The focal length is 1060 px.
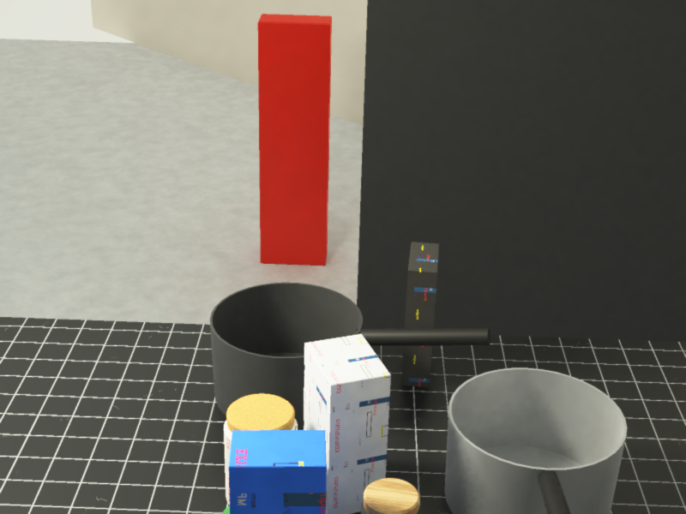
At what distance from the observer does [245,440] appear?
3.429ft

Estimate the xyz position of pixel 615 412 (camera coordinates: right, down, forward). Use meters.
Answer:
(0.315, 0.180, 1.227)

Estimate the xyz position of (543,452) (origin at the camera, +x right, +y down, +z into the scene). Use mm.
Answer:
(250, 245, 1326)

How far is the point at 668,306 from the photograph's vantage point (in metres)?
2.294

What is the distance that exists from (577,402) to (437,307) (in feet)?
3.395

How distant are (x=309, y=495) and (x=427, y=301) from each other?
17.12 inches

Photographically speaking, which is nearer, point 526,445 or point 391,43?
point 526,445

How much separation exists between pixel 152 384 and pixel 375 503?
476 millimetres

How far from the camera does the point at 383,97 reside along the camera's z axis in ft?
6.908

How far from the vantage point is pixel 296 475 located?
101.5 centimetres

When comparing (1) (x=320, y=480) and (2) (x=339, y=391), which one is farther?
(2) (x=339, y=391)

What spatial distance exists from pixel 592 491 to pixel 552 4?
1.142m

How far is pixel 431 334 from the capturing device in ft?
4.374

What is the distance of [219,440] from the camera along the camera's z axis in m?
1.339

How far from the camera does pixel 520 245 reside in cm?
224.0

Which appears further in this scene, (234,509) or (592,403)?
(592,403)

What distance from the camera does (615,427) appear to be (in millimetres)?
1228
